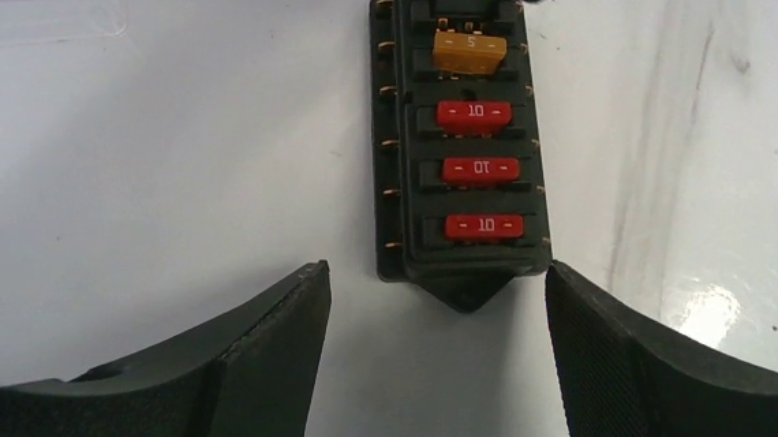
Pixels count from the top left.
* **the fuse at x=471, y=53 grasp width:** 11 mm
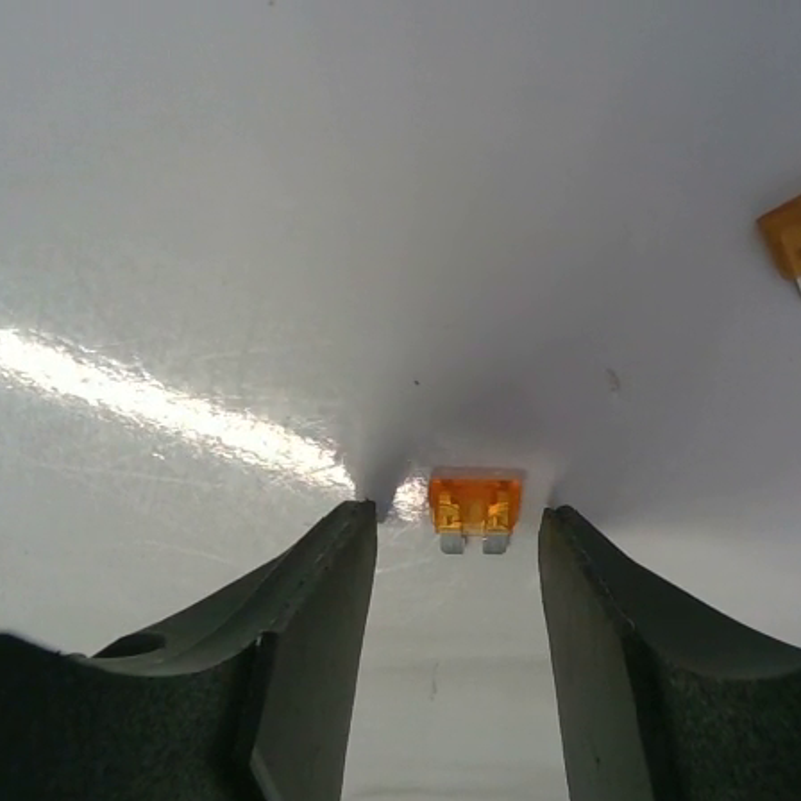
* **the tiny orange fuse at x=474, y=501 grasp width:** 19 mm
